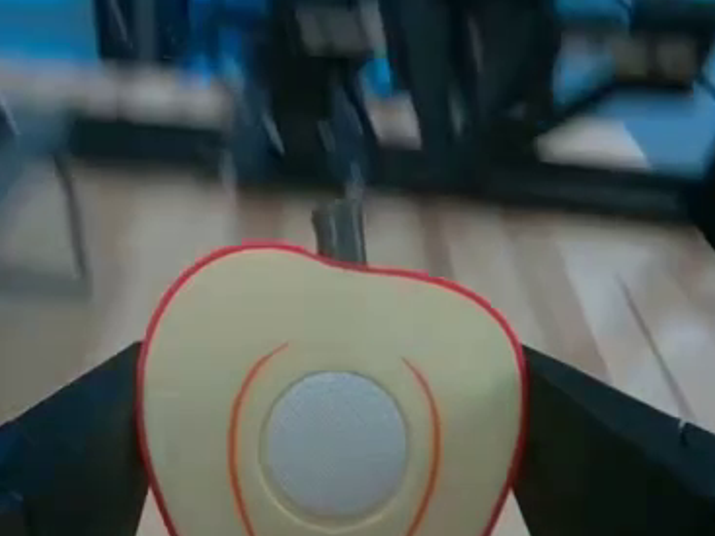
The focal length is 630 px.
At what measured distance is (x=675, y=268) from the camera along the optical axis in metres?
0.543

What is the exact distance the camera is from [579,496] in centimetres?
8.3

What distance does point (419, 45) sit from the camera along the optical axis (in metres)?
0.271

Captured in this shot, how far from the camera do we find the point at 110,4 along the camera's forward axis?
6.875 ft

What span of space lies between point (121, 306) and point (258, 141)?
7.84 inches

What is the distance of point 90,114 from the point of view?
580 mm

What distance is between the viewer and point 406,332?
0.298 feet

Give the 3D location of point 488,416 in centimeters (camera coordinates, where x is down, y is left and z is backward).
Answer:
(2.1, -1.8, -9.3)

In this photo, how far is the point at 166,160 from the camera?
53.0cm

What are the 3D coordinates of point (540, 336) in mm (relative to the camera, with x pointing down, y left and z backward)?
(47, -125, -456)

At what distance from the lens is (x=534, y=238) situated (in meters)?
0.544

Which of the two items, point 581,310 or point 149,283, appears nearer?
point 149,283

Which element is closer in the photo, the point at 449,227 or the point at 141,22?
the point at 449,227

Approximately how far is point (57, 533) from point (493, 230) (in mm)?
505

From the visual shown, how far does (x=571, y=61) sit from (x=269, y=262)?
229 millimetres

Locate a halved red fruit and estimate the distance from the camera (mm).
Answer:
(328, 414), 87 mm

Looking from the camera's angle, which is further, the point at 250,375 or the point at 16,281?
the point at 16,281

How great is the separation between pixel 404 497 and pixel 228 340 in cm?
3.3
